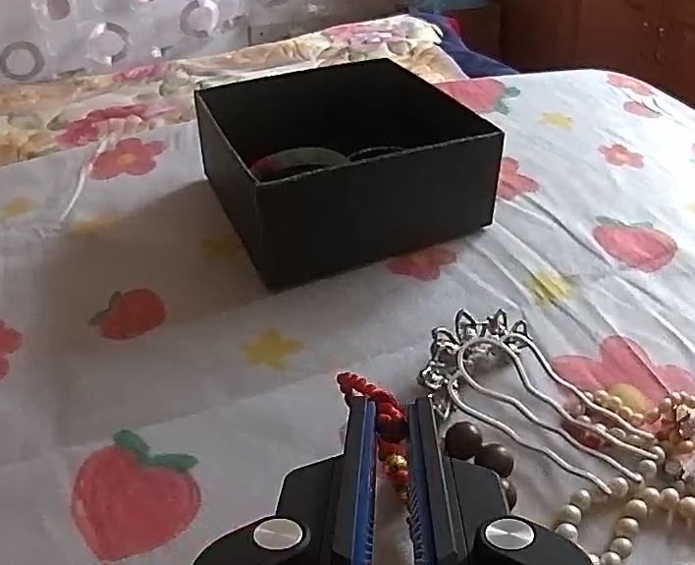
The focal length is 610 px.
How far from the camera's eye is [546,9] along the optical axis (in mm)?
1708

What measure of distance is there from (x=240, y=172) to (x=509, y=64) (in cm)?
192.2

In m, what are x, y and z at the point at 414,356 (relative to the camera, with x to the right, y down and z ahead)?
(0.028, 0.031, 0.249)

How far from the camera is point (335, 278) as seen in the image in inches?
11.37

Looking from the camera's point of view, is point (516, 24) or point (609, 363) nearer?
point (609, 363)

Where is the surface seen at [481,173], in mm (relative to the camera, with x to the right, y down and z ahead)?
(66, -54, 292)

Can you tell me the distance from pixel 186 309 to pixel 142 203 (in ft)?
0.345

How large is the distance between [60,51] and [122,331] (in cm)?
195.3

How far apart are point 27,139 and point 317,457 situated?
1091 mm

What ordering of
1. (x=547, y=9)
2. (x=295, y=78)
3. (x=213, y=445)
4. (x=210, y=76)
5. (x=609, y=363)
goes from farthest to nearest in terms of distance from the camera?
(x=547, y=9)
(x=210, y=76)
(x=295, y=78)
(x=609, y=363)
(x=213, y=445)

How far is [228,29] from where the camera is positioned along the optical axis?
6.663ft

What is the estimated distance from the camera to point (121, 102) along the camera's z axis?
117.7cm

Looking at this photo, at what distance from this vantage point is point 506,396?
0.734 ft

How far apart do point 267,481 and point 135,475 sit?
0.049 m

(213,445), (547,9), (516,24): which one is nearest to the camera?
(213,445)

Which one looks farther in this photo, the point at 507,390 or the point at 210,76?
the point at 210,76

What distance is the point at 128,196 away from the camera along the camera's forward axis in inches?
14.02

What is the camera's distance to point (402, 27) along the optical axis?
1.413m

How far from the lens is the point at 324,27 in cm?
214.2

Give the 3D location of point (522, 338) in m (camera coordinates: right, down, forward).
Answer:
(0.073, 0.024, 0.244)

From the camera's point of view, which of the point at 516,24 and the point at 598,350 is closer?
the point at 598,350

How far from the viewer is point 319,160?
13.62 inches

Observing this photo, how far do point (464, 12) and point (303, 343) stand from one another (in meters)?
1.869
